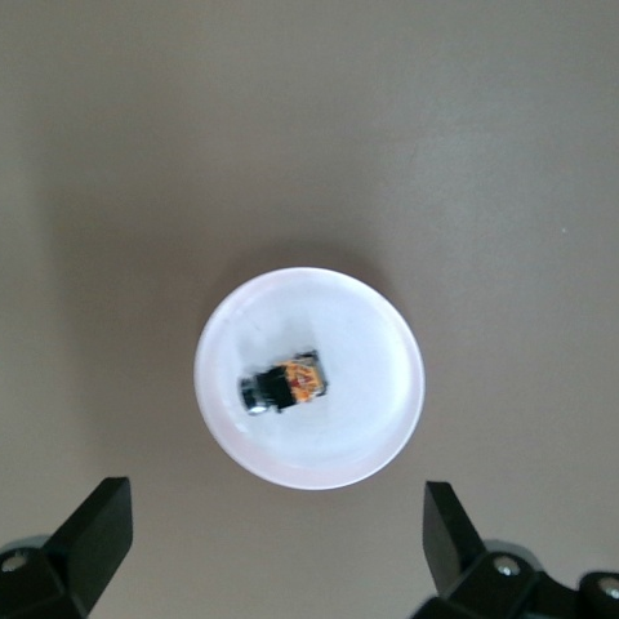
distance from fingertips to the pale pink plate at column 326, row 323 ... 24.7 cm
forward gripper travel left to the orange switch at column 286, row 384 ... 22.5 cm
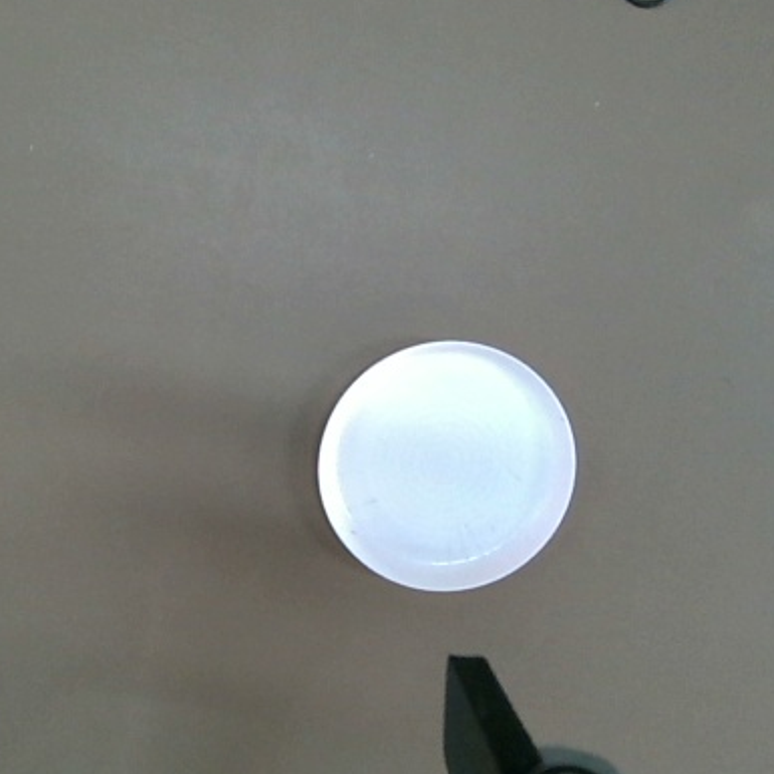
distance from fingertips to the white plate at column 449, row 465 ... 43.0 cm
